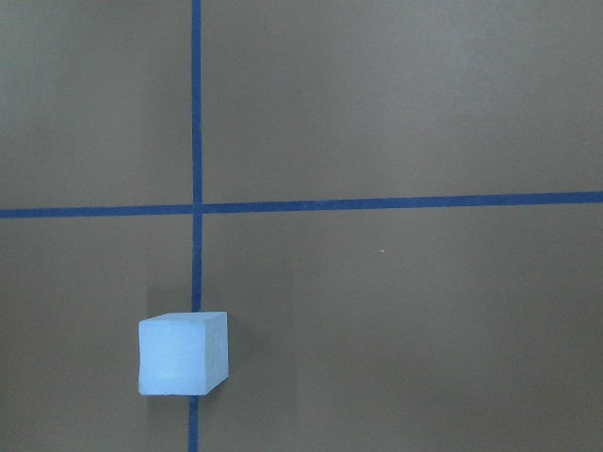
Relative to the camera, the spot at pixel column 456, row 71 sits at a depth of 438 mm.
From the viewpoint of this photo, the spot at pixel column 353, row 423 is 412 mm away.
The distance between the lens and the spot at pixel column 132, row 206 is 456 mm.
